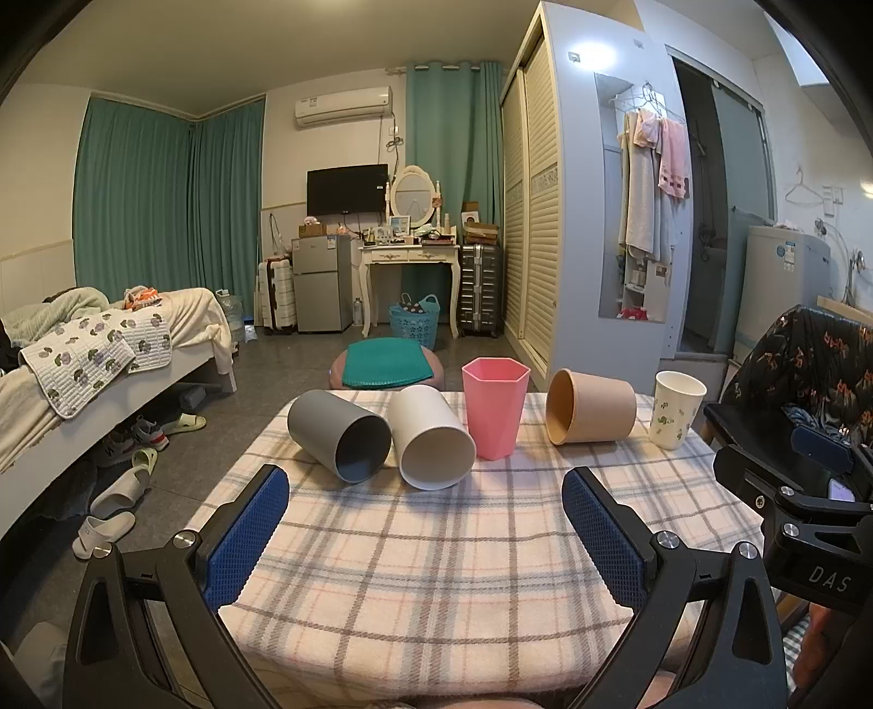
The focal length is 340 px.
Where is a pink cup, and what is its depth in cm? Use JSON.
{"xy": [495, 382], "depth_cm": 30.8}
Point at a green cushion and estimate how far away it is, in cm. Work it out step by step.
Location: (383, 362)
Edges: (344, 367), (425, 357)
Apparent size = sqrt((425 - 344)^2 + (367 - 357)^2) = 82 px
True size ≈ 18.5 cm
Depth = focal length * true size / apparent size = 340 * 18.5 / 82 = 76.7 cm
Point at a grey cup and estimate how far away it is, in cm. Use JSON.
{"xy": [316, 419], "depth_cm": 31.3}
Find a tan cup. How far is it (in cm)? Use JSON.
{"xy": [586, 407], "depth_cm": 32.2}
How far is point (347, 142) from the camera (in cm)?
242.0
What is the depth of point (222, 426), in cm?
134.0
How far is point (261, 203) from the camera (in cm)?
269.8
